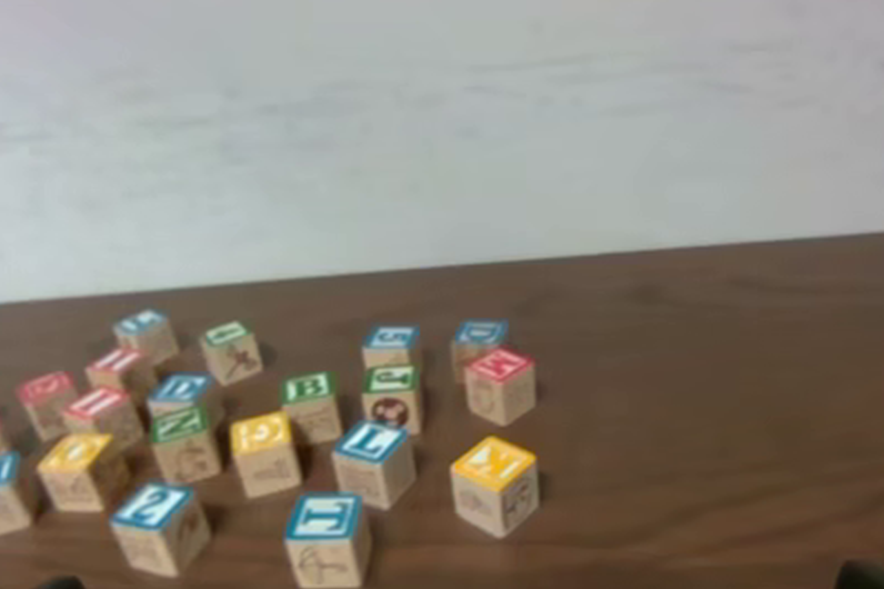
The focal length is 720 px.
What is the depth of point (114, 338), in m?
0.572
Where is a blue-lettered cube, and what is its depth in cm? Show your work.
Position in the image: (156, 523)
Endpoints: (128, 562), (194, 496)
Size in pixels = sqrt((194 - 128)^2 + (562 - 496)^2) = 93 px
True size: about 4.5 cm
Depth = focal length * true size / size in pixels = 720 * 4.5 / 93 = 34.8 cm
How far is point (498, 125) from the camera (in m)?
0.558
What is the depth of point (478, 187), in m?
0.585
